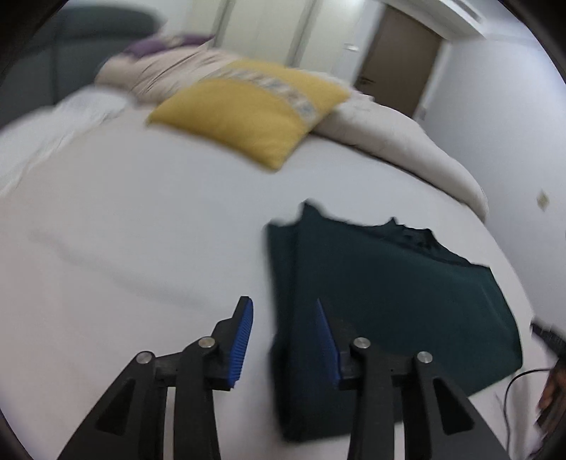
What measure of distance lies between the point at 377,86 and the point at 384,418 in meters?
2.846

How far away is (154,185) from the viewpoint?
273 millimetres

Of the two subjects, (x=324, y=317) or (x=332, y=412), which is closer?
(x=324, y=317)

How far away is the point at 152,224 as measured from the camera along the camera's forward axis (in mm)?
223

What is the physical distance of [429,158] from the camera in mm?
609

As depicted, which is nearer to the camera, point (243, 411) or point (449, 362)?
point (243, 411)

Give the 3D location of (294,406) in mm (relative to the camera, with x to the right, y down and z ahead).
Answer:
(9, 118, 126)

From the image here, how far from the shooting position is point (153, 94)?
0.565 meters

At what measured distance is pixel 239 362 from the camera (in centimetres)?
7.8

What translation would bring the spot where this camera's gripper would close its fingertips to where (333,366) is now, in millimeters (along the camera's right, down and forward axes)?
(19, 11, -60)

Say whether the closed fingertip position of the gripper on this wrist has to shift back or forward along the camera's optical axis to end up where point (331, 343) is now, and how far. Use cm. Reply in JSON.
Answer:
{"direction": "back", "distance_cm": 4.9}

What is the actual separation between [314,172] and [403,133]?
0.469 metres

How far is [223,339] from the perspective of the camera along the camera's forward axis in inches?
3.20

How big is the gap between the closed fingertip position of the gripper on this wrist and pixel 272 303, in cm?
6.9

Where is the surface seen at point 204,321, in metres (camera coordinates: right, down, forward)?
(-0.066, 0.064, 0.166)

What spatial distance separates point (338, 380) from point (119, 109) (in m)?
0.932

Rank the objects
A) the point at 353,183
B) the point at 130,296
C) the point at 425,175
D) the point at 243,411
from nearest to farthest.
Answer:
the point at 243,411 < the point at 130,296 < the point at 353,183 < the point at 425,175

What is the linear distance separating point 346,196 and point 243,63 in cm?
49.5

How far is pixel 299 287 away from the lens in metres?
0.201

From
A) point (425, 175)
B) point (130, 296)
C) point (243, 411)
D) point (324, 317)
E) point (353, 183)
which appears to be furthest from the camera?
point (425, 175)

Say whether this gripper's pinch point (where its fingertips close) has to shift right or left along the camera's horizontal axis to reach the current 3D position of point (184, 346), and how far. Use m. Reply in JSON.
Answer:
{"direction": "left", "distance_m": 0.077}

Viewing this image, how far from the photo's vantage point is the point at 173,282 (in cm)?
18.2

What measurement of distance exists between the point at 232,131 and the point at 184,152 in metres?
0.104

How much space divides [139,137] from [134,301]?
418mm

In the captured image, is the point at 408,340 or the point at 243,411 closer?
the point at 243,411

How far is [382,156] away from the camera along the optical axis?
2.124 feet

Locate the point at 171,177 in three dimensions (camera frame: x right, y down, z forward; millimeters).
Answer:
(-173, -104, 297)
